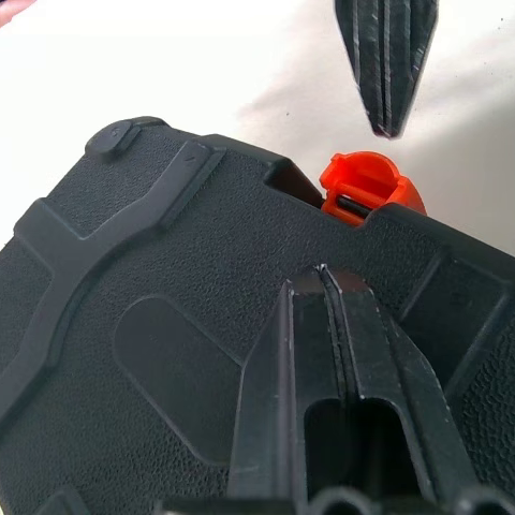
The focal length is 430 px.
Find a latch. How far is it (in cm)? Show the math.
Position in the image: (370, 192)
Edges: (325, 192), (412, 183)
Apparent size = √((412 − 325)² + (192 − 183)²) = 87 px
True size ≈ 2.4 cm
Depth = focal length × true size / apparent size = 430 × 2.4 / 87 = 11.9 cm
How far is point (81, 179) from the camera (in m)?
0.163
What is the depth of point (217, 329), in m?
0.111
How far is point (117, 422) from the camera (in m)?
0.112
